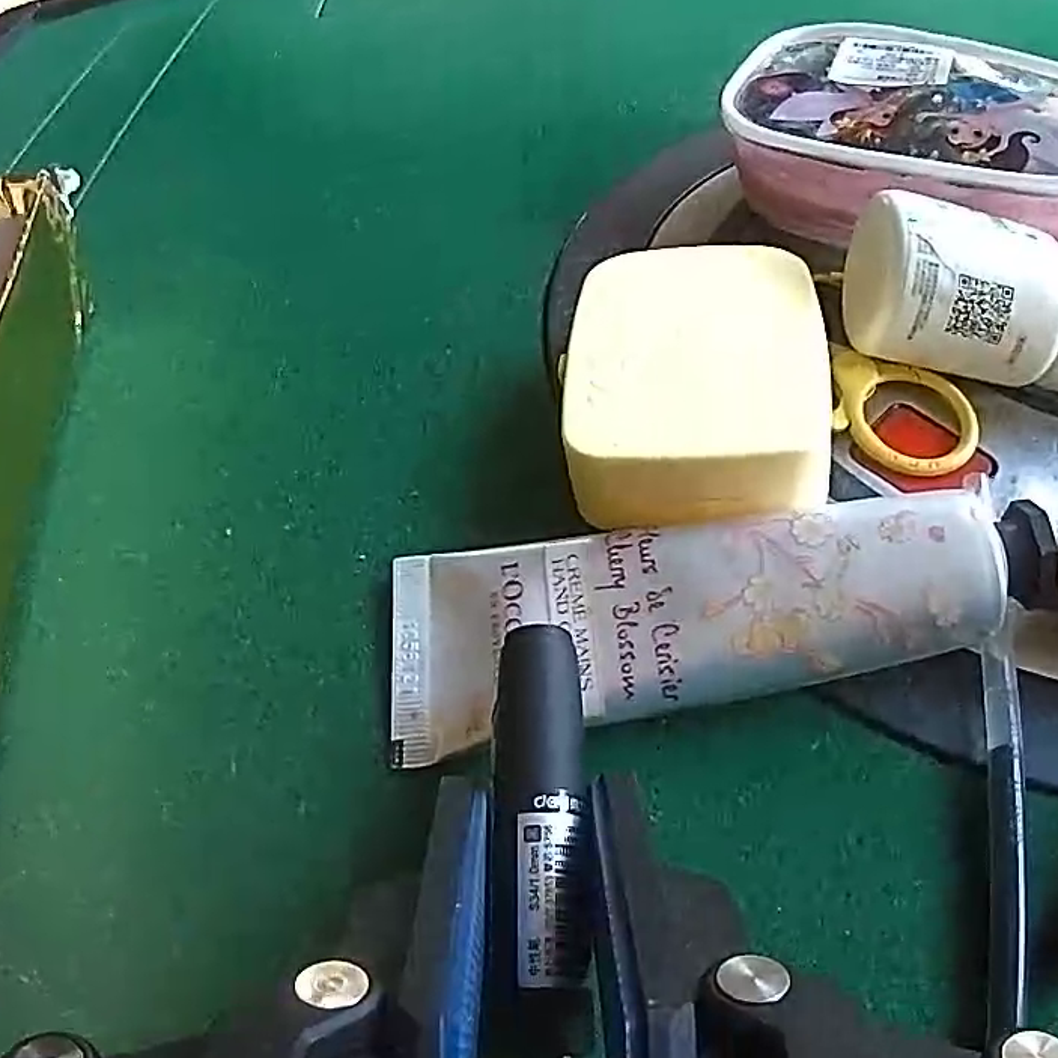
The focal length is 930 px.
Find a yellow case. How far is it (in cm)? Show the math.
Position in the image: (693, 392)
Endpoints: (561, 393), (833, 379)
Span in the image = √((833 − 561)² + (393 − 379)²) = 272 px
Physical span ≈ 4.6 cm
Depth = focal length × physical span ÷ span in the image = 930 × 4.6 ÷ 272 = 15.7 cm
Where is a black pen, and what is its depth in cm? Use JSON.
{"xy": [542, 813], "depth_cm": 11.7}
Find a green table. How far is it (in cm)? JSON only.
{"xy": [271, 241], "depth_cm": 22.9}
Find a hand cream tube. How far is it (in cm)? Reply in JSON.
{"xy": [693, 602], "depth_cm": 13.5}
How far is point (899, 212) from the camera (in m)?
0.15
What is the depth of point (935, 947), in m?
0.11
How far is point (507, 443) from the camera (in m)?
0.18
